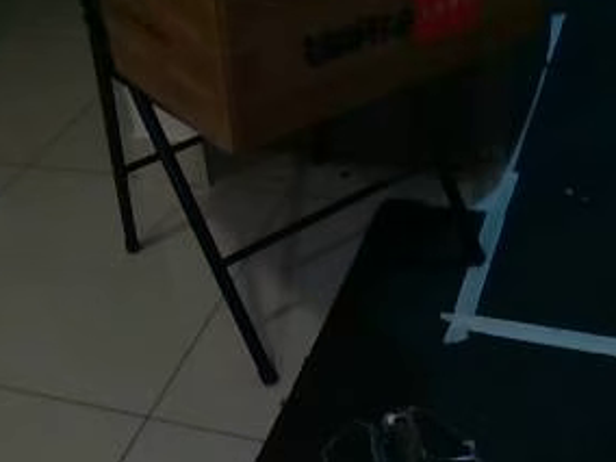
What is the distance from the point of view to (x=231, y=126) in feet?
2.952

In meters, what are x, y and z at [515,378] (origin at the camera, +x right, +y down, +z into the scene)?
(0.265, 0.190, 1.130)

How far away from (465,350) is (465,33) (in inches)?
16.25

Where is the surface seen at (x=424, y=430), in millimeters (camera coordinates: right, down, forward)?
(12, 21, 94)

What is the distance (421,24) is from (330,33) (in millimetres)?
118

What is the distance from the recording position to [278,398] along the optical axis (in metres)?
1.161

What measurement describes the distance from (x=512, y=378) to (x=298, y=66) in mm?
496

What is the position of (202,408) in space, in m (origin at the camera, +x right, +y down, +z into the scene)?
(-0.140, 0.235, 1.164)

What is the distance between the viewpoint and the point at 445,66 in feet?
3.356

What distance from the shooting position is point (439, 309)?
1.257m

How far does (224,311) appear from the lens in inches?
51.89

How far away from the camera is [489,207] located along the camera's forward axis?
1.447m

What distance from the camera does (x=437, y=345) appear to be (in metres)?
1.198

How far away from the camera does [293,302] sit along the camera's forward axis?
131.6cm

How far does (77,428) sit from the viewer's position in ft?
3.812
